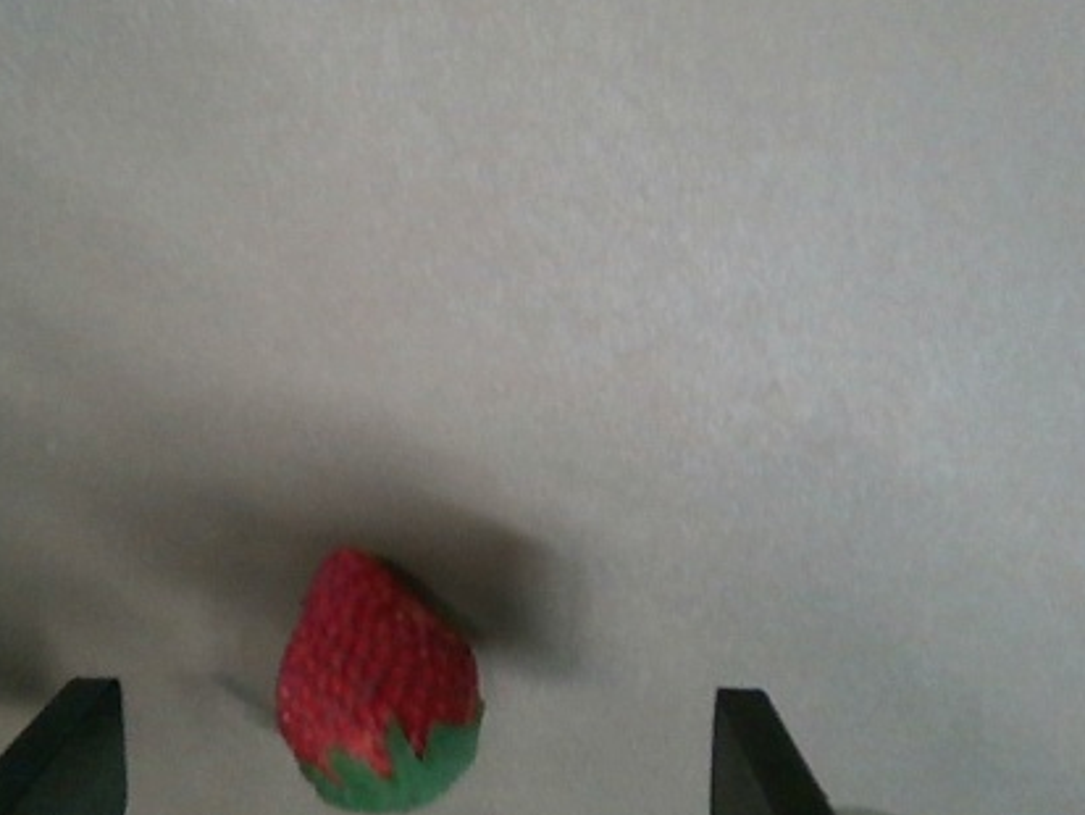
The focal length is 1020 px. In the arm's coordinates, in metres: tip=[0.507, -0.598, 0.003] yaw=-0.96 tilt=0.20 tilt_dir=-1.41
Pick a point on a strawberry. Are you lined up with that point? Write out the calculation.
Strawberry: pixel (379, 684)
Where the gripper would land: (419, 746)
Offset right in the image: about -0.008 m
Offset up in the image: about 0.019 m
Image right, in the arm's axes = (cos(yaw), sin(yaw)) = (cos(-0.96), sin(-0.96)) = (0.574, -0.819)
Image up, in the arm's axes = (-sin(yaw), cos(yaw)) = (0.819, 0.574)
Move = offset right * image right + offset up * image up = -0.008 * (0.574, -0.819) + 0.019 * (0.819, 0.574) = (0.011, 0.017) m
New position = tip + move = (0.507, -0.598) + (0.011, 0.017) = (0.518, -0.581) m
Distance to move = sqrt(0.011^2 + 0.017^2) = 0.02025 m
Lined up (within 0.02 m)? 0.02025 >= 0.02, so no
